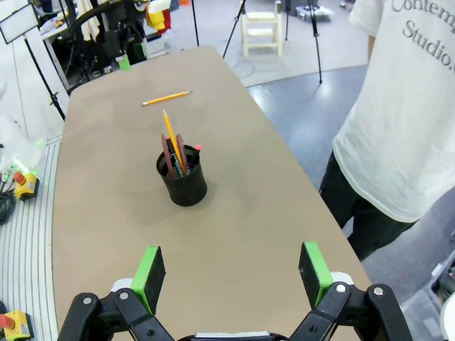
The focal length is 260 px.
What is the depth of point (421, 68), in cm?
32.7
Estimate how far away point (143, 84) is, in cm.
82.5
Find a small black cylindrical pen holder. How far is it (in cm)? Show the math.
Position in the image: (187, 190)
Endpoints: (164, 183), (201, 171)
Size in the image = sqrt((201 - 164)**2 + (183 - 171)**2) = 39 px
True size ~ 7.3 cm
Distance = focal length * true size / size in the image = 260 * 7.3 / 39 = 48.7 cm
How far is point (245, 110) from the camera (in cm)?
69.1
